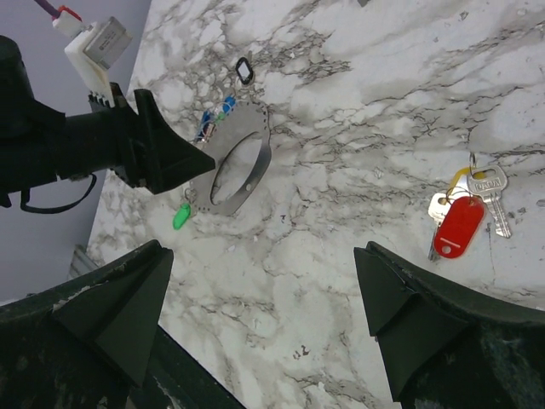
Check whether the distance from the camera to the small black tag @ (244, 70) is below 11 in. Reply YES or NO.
NO
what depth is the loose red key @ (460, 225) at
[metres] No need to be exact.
Roughly 0.25 m.
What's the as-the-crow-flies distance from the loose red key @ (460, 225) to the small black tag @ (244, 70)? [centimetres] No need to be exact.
It's about 34 cm.
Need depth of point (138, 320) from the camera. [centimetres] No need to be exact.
Approximately 12 cm.
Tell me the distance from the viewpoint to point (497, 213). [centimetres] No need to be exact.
I'd say 23 cm.
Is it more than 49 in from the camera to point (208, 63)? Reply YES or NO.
NO
